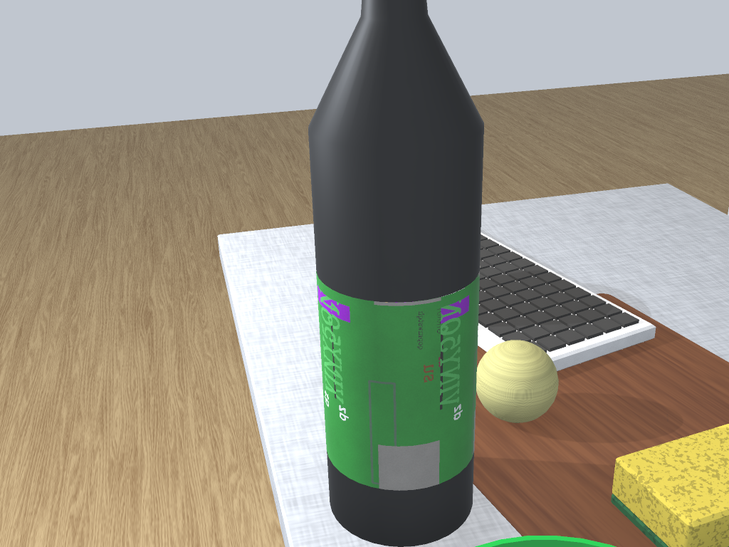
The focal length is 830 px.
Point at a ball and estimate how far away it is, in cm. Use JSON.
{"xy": [517, 381], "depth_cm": 54.7}
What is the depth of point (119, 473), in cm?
183.3
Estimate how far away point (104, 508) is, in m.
1.728
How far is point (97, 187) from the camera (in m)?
3.693
